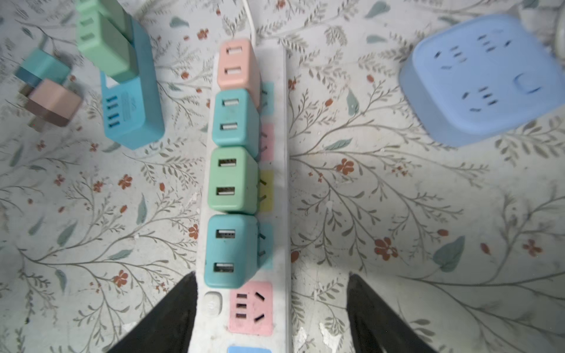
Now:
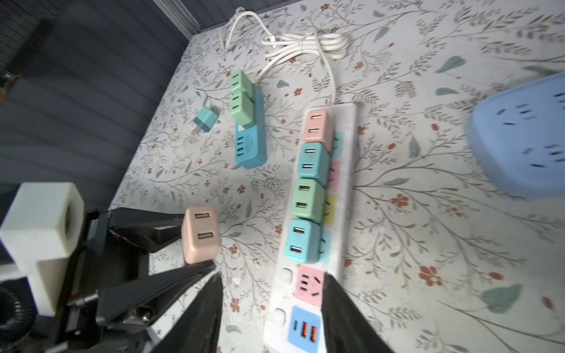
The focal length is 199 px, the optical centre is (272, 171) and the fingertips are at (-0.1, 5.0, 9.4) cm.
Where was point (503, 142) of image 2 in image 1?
[443, 86]
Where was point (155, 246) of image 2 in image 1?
out of view
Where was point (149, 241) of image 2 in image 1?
out of view
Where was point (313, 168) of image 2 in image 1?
[238, 129]
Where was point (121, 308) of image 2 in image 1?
out of view
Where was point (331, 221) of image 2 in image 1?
[270, 207]
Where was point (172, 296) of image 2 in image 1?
out of view
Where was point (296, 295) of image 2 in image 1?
[231, 328]
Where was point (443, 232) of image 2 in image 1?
[392, 195]
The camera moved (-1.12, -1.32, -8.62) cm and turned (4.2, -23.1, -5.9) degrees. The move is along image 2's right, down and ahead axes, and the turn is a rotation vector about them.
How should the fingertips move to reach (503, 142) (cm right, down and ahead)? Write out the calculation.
Match in image 1: (443, 86)
Lens distortion: small
With the camera's turn undone = (443, 86) rotated by (-4.2, 23.1, 5.9) degrees = (678, 85)
Parallax in x = 678 − 503 = 175 px
Pixels from centre = 678 − 272 = 406 px
Depth = (focal length × move right − pixels from centre × move ahead) ÷ parallax = (199 × (-1.12) − 406 × (-8.62)) ÷ 175 = (-222.88 − (-3499.72)) ÷ 175 = 3276.84 ÷ 175 = 18.7 cm
Right of the camera ≈ 21.9 cm
Down from the camera ≈ -2.6 cm
From the fingertips = (right, down, depth) − fingertips = (21.9, -2.6, 18.7) − (-0.1, 5.0, 9.4) = (22.0, -7.6, 9.3) cm
Between the fingers? no
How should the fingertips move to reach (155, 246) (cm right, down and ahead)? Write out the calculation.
Match in image 1: out of view, so can't triangulate
Depth ≈ 21.0 cm
Right of the camera ≈ -12.3 cm
Down from the camera ≈ 7.5 cm
From the fingertips = (right, down, depth) − fingertips = (-12.3, 7.5, 21.0) − (-0.1, 5.0, 9.4) = (-12.2, 2.5, 11.6) cm
Between the fingers? no
